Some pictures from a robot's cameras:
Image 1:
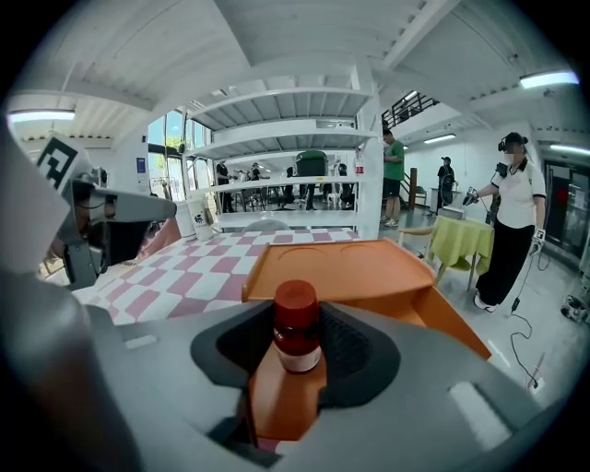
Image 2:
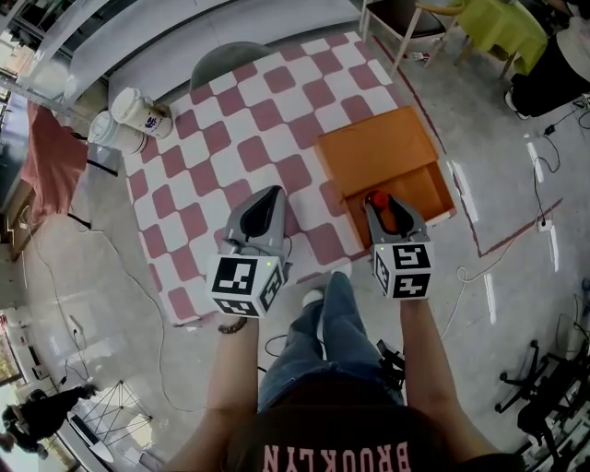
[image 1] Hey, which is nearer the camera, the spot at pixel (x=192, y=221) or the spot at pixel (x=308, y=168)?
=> The spot at pixel (x=192, y=221).
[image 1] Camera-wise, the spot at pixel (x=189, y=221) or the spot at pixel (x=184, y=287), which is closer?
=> The spot at pixel (x=184, y=287).
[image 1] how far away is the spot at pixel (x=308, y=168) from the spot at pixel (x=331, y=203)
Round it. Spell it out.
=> Three hundred forty-two centimetres.
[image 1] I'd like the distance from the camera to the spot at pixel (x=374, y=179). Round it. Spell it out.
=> One hundred twelve centimetres.
